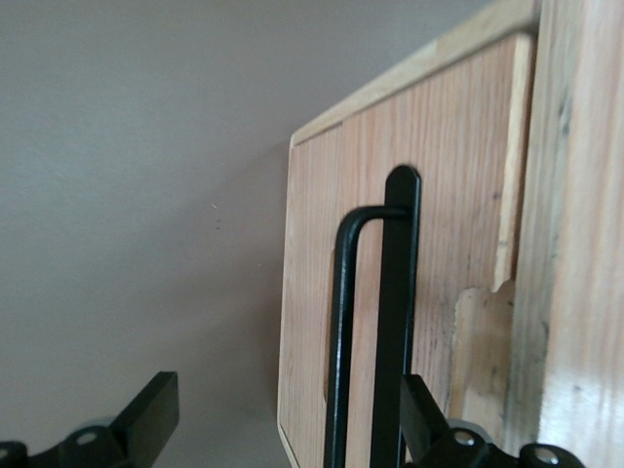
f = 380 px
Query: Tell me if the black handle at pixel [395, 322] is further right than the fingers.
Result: yes
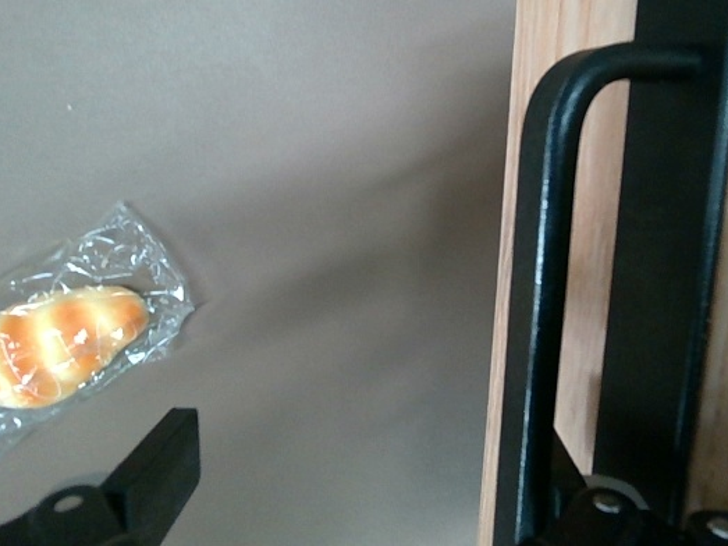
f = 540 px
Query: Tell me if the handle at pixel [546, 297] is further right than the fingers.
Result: yes
